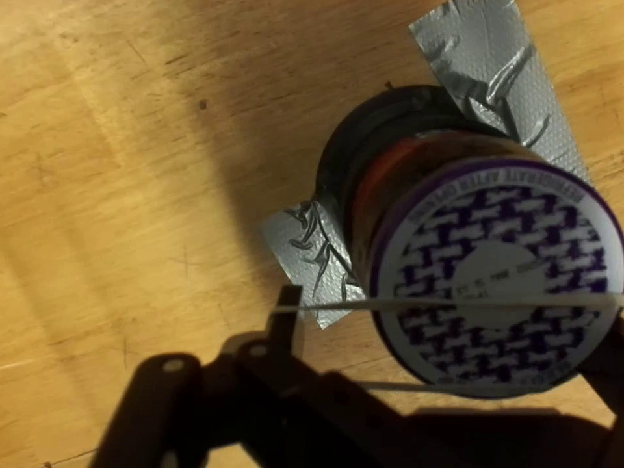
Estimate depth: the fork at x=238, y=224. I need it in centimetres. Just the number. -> no fork in this image
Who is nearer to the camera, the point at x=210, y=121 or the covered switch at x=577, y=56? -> no covered switch visible
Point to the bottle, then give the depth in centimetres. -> x=489, y=253, 12 centimeters
